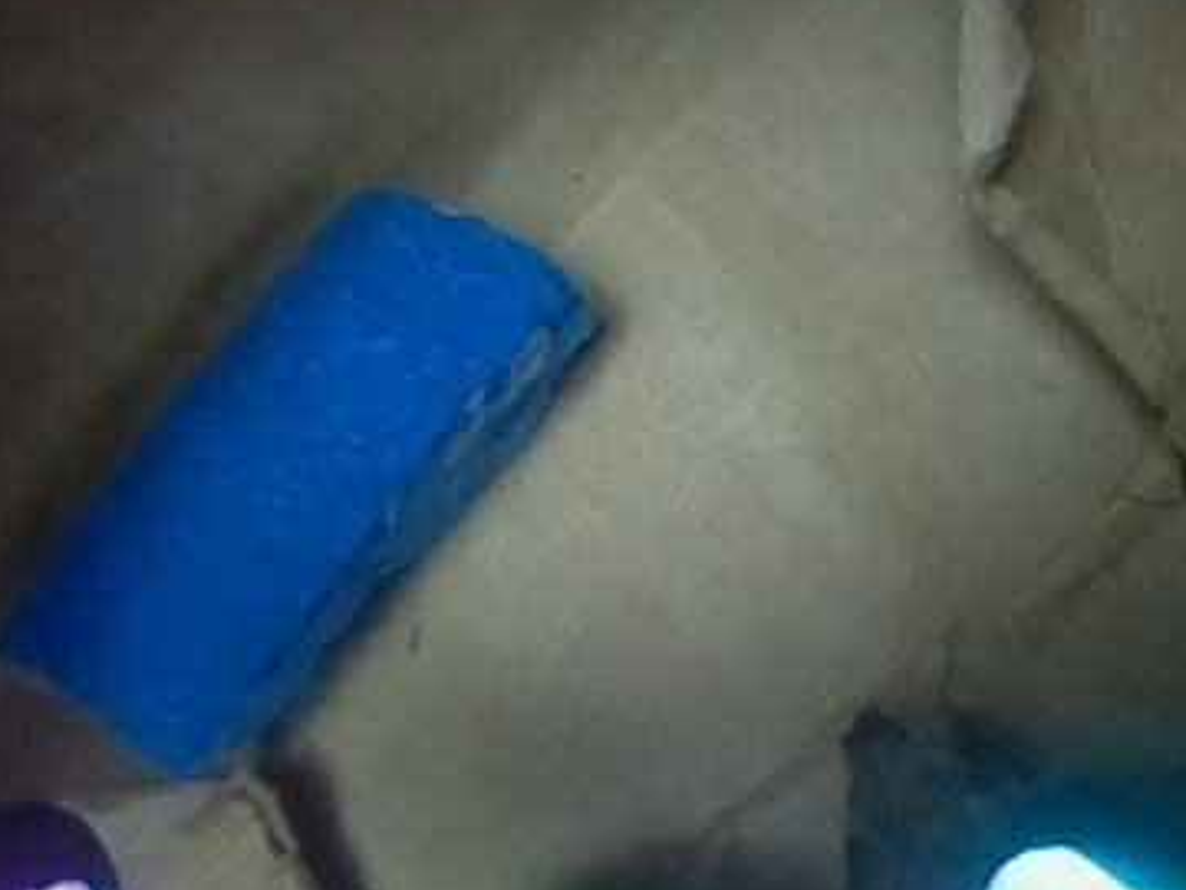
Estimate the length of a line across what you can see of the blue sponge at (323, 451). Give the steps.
Actual span: about 6.8 cm
Endpoints: (97, 712), (507, 239)
Span in the image = sqrt((507 - 97)^2 + (712 - 239)^2) = 626 px
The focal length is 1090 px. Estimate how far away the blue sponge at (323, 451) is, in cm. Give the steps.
Depth = focal length * actual span / span in the image = 1090 * 6.8 / 626 = 11.8 cm
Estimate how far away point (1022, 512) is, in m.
0.113
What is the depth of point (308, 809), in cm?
13.2
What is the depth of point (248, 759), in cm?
12.8
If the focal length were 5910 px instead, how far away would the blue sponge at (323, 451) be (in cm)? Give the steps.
Depth = focal length * actual span / span in the image = 5910 * 6.8 / 626 = 64.2 cm
